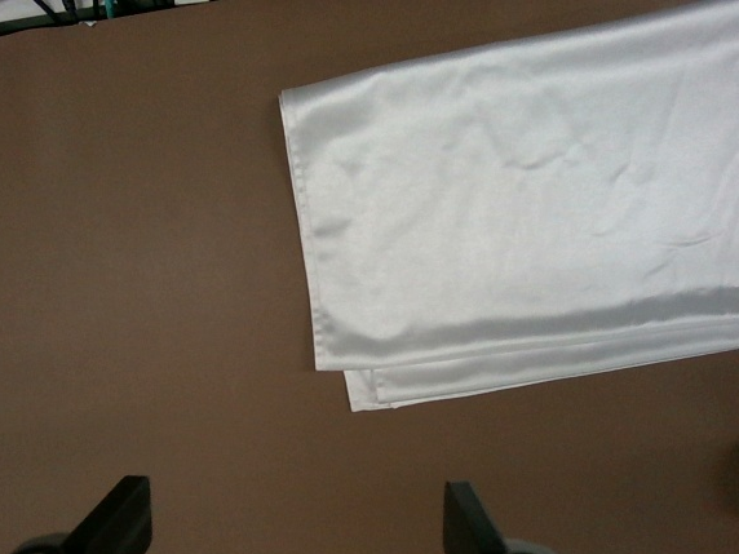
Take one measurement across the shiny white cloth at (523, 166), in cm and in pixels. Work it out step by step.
Actual size ≈ 35.6 cm
Edges: (503, 45), (560, 377)
Apparent size = √((560 − 503)² + (377 − 45)²) = 337 px
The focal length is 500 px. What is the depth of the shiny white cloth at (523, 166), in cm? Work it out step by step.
Depth = focal length × actual size ÷ apparent size = 500 × 35.6 ÷ 337 = 52.8 cm
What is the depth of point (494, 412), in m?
0.553
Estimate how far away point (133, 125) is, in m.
0.556
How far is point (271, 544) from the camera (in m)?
0.578
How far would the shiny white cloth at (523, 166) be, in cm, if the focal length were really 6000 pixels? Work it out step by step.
Depth = focal length × actual size ÷ apparent size = 6000 × 35.6 ÷ 337 = 633.8 cm
